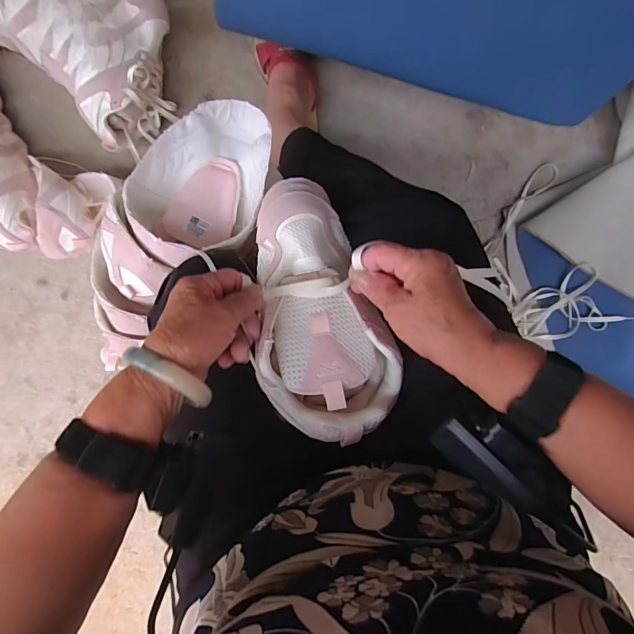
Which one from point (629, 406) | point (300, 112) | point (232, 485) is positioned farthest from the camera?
point (300, 112)

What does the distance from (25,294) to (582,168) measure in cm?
104.5

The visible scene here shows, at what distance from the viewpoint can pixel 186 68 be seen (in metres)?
0.712

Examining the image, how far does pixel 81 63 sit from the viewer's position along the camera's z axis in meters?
0.586

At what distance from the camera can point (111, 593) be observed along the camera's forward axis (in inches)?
33.24

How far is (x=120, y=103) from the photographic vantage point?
605 mm

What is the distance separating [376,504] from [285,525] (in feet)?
0.229

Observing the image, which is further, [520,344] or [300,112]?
[300,112]

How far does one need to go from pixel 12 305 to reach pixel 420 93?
85.2 cm

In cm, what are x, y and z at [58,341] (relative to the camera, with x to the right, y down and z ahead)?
(-50.0, 4.7, 77.4)

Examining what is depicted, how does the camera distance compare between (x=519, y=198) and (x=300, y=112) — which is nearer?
(x=300, y=112)

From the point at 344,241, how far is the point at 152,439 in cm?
24.3

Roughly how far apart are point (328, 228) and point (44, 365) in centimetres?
69.2

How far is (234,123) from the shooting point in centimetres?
50.6

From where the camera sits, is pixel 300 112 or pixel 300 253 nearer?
pixel 300 253

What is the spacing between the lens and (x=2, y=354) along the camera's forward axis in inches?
30.87

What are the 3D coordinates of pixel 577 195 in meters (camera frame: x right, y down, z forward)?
(0.440, -0.205, 0.675)

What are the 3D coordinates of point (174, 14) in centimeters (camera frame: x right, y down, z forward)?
(-24.6, -52.1, 69.2)

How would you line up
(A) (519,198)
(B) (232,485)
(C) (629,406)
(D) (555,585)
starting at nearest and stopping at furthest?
(D) (555,585) < (C) (629,406) < (B) (232,485) < (A) (519,198)

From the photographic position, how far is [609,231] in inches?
26.93

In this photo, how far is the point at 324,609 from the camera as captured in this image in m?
0.205

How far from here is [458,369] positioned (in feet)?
0.870

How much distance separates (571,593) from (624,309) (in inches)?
24.65
